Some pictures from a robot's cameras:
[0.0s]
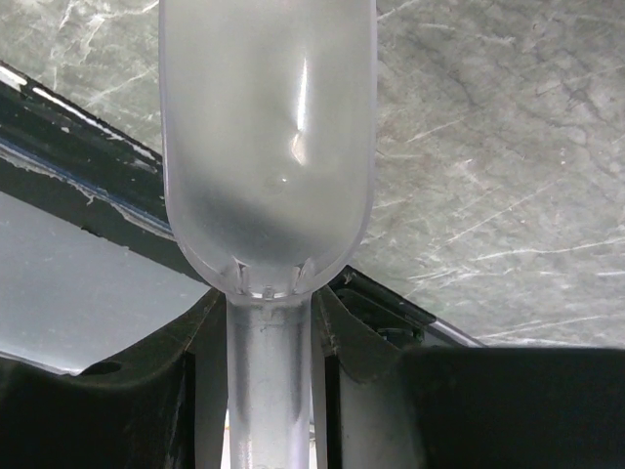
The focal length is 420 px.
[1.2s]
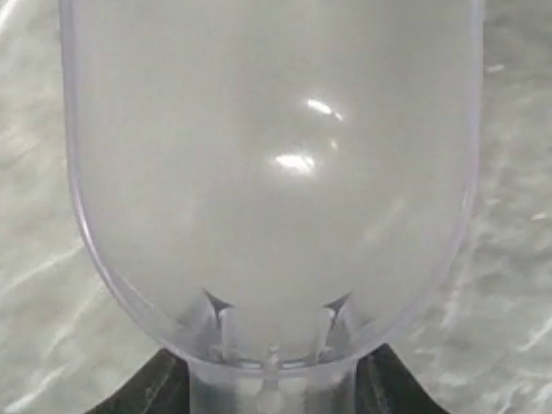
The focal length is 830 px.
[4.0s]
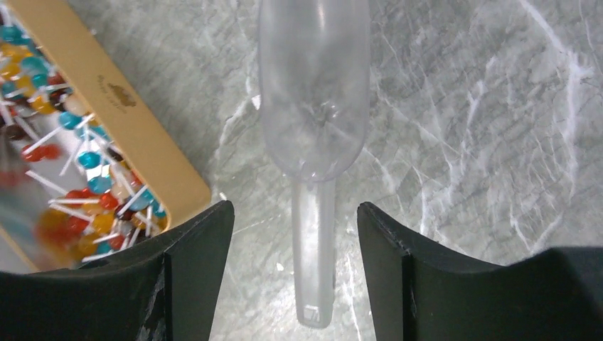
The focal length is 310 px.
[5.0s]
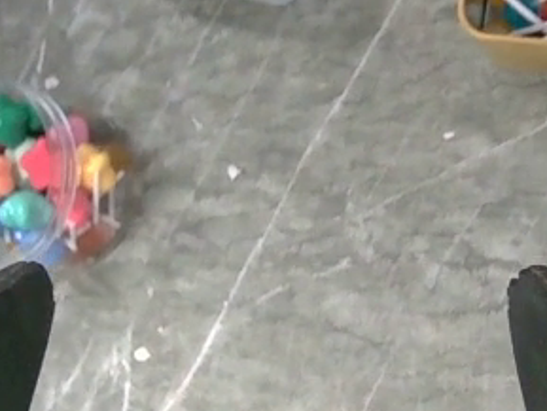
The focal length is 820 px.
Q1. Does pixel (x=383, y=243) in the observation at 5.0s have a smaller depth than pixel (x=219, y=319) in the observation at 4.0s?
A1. no

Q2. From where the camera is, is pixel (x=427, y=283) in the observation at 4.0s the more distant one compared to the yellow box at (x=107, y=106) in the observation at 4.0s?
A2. no

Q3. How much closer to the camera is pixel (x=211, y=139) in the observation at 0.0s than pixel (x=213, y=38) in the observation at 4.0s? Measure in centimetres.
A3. 9.2

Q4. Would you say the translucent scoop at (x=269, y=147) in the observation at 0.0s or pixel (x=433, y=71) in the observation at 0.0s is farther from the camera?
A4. pixel (x=433, y=71) in the observation at 0.0s

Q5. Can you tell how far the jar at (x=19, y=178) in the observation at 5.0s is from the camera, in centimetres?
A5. 37.3

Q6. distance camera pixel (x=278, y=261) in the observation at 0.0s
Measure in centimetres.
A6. 12.6

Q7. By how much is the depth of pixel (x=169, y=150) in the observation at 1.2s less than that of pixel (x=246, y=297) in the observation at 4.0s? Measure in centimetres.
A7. 11.6

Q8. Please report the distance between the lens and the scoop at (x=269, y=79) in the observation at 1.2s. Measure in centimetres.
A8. 12.0

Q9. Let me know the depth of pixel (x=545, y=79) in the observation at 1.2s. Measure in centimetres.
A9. 27.3

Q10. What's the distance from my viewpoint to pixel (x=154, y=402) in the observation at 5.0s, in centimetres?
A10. 38.1

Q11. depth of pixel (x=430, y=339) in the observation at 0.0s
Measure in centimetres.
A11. 44.1

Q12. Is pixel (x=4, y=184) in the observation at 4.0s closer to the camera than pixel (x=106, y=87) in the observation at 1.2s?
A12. no

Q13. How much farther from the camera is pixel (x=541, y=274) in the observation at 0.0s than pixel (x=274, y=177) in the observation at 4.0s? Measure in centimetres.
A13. 14.3

